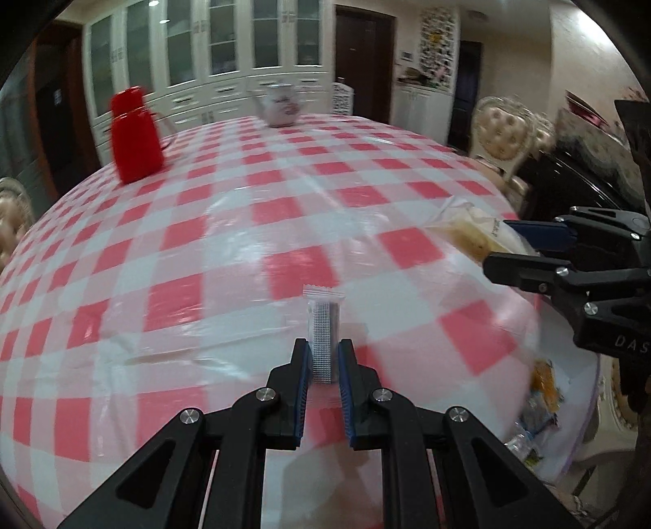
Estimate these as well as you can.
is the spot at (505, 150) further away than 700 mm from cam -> Yep.
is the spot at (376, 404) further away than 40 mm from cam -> Yep.
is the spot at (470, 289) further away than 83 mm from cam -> Yep.
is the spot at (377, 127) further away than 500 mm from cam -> Yep.
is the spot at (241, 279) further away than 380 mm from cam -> Nope.
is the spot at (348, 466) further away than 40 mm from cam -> Yep.
